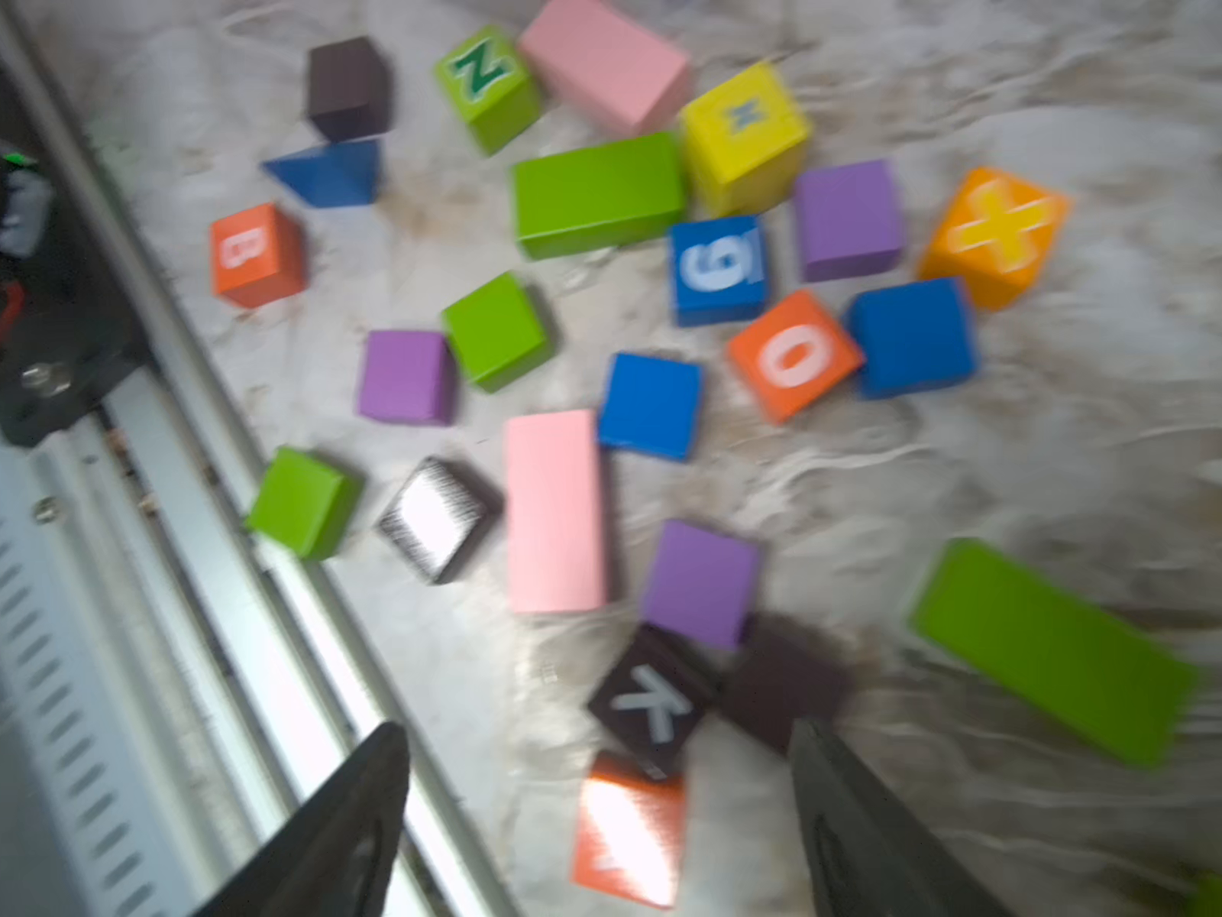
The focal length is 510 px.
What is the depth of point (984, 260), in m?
0.149
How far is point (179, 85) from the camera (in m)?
0.243
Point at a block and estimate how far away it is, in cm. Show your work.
Position in the image: (1042, 641)
Endpoints: (1027, 699), (1085, 602)
Size in the image = sqrt((1085 - 1027)**2 + (699 - 602)**2) = 113 px
Real size ~ 2.9 cm
Distance = focal length * real size / size in the image = 510 * 2.9 / 113 = 13.1 cm
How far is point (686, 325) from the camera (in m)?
0.178
